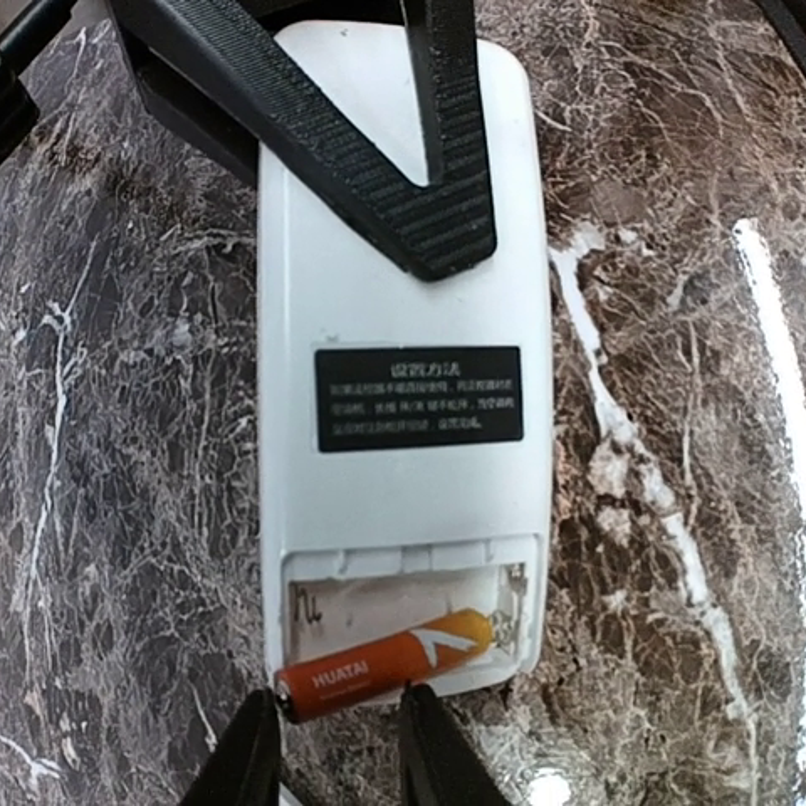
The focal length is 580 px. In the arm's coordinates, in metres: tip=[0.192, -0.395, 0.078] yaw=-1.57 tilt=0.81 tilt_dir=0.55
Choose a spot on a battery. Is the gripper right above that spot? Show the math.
Battery: at (319, 687)
Where the gripper would land: (340, 710)
Offset right in the image ≈ 0.000 m
Offset up in the image ≈ 0.006 m
Image right, in the arm's axes = (cos(yaw), sin(yaw)) = (cos(-1.57), sin(-1.57)) = (0.001, -1.000)
Image up, in the arm's axes = (-sin(yaw), cos(yaw)) = (1.000, 0.001)
Move = offset right * image right + offset up * image up = 0.000 * (0.001, -1.000) + 0.006 * (1.000, 0.001) = (0.006, 0.000) m
Target = tip + move = (0.192, -0.395) + (0.006, 0.000) = (0.198, -0.395) m
Distance to move = sqrt(0.006^2 + 0.000^2) = 0.006 m
Lined up (within 0.02 m)? 0.006 < 0.02, so yes
